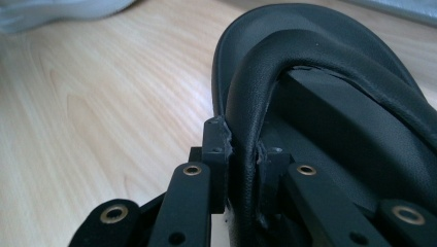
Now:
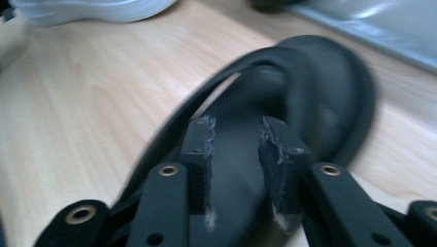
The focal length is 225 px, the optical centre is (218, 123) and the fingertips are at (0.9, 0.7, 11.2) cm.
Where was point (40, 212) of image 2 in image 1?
[18, 245]
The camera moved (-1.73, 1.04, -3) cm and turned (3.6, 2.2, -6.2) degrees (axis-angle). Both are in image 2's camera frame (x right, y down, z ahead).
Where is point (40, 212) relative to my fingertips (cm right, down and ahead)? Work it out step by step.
In image 1: (18, 245)
Lens distortion: small
With the camera's turn undone = (18, 245) rotated by (-3.6, -2.2, 6.2) degrees = (-19, 244)
Parallax in x = -19 - 40 = -59 px
Pixels from centre = -19 - 218 = -237 px
Depth = (focal length * move right - pixels from centre * move ahead) / parallax = (225 * (-1.73) - (-237) * (-3)) / (-59) = (-389.25 - 711) / (-59) = -1100.25 / (-59) = 18.6 cm
Right of the camera ≈ -14.8 cm
Down from the camera ≈ 7.5 cm
From the fingertips = (right, down, depth) - fingertips = (-14.8, 7.5, 18.6) - (0.9, 0.7, 11.2) = (-15.7, 6.8, 7.4) cm
Would closing now pinch that exact spot? no
